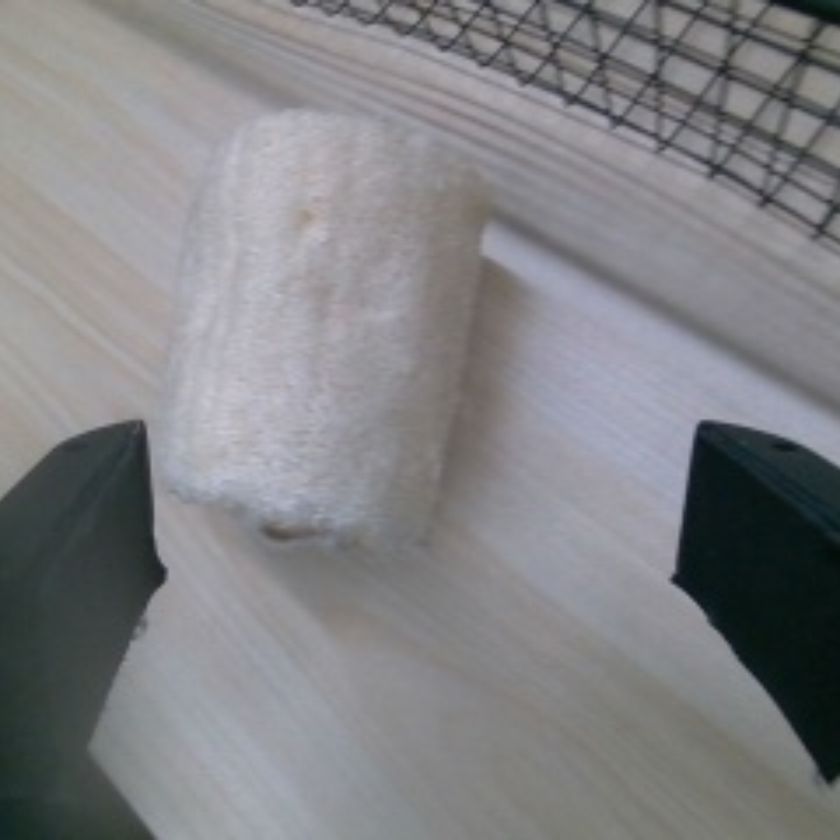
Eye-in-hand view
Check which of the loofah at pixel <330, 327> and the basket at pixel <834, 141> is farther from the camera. the basket
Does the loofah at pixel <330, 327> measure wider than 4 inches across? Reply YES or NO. NO
